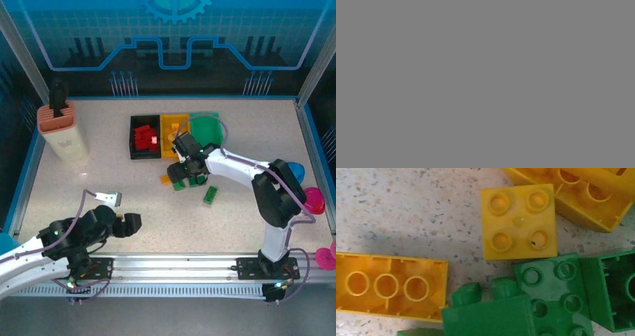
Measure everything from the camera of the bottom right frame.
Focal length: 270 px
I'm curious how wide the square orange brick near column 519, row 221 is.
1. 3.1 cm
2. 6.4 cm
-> 1
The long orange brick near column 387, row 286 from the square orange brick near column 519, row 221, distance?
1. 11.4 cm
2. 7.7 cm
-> 2
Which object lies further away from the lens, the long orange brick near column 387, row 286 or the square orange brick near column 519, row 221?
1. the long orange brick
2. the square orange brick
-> 1
